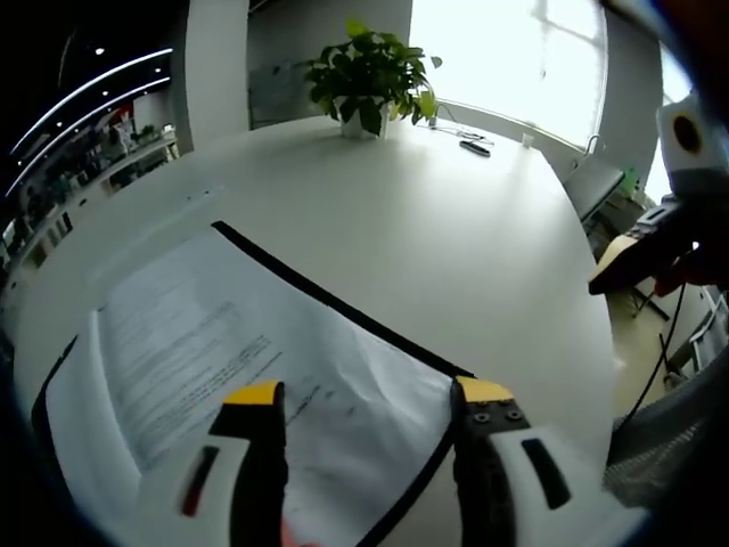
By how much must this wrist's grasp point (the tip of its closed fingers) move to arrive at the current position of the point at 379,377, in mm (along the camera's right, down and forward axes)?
(3, -2, 6)

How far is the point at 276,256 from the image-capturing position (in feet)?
0.71

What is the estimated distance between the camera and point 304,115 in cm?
234.5

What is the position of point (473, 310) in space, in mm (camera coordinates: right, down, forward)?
(85, 30, 178)

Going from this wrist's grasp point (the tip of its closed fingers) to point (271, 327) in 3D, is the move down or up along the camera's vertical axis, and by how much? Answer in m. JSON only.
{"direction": "up", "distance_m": 0.022}

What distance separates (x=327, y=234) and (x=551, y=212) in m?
0.41

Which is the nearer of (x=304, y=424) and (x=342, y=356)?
(x=304, y=424)

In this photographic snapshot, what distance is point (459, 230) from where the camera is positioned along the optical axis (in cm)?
26.3

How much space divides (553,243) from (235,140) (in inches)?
37.79

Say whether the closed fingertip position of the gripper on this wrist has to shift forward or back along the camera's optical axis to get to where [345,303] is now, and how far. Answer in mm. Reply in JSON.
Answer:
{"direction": "forward", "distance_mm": 63}

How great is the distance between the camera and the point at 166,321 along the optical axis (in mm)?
140

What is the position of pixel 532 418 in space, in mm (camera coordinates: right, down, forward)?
(110, 97, 109)

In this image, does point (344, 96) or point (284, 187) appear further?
point (344, 96)

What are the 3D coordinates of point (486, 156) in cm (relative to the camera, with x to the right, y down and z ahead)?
(35.6, -34.8, 58.9)

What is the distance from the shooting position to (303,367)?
5.03 inches

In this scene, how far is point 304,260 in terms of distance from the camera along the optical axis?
8.39 inches

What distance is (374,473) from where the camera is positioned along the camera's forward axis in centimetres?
8.4

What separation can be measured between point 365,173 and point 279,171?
0.16 metres

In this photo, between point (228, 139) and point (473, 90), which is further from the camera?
point (473, 90)

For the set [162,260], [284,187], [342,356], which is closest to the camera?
[342,356]

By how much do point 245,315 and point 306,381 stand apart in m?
0.07

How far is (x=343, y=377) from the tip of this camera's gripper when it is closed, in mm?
18

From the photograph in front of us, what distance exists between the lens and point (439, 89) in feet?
5.31

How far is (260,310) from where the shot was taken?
0.16 m

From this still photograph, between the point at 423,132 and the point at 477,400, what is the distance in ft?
2.98

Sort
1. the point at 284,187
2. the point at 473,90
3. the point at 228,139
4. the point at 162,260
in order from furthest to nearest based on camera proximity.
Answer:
the point at 473,90 → the point at 228,139 → the point at 284,187 → the point at 162,260

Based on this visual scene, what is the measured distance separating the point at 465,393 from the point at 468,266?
15.3cm
